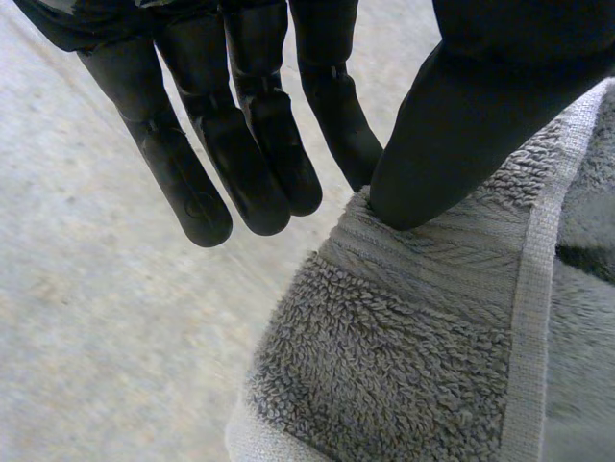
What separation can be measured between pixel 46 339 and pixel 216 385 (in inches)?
10.47

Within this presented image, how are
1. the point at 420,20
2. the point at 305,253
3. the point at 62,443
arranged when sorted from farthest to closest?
the point at 420,20 > the point at 305,253 > the point at 62,443

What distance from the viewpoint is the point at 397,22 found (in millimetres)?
897

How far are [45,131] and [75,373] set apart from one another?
37.8 cm

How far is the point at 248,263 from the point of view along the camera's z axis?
26.91 inches

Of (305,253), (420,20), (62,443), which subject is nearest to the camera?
(62,443)

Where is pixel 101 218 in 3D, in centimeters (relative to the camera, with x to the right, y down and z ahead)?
(-33.3, -2.6, 60.3)

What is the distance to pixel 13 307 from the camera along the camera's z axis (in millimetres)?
544

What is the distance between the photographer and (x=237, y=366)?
0.65m

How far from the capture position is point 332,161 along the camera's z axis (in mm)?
778

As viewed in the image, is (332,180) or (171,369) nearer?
(171,369)

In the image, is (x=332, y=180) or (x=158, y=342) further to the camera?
(x=332, y=180)

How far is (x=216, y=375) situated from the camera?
637mm

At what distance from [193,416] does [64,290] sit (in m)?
0.28

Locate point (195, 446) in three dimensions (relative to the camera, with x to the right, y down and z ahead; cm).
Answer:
(-18.4, 34.5, 61.0)

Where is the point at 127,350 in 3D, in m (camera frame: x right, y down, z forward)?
(-0.286, 0.184, 0.591)

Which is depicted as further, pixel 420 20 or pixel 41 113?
pixel 420 20

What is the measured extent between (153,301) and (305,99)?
485mm

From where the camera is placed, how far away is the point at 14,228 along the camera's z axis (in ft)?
1.82

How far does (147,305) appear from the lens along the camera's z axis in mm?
611

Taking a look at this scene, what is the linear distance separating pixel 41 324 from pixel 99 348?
3.44 inches

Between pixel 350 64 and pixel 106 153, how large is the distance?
1.749 ft

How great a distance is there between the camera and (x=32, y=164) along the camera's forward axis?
0.58 m
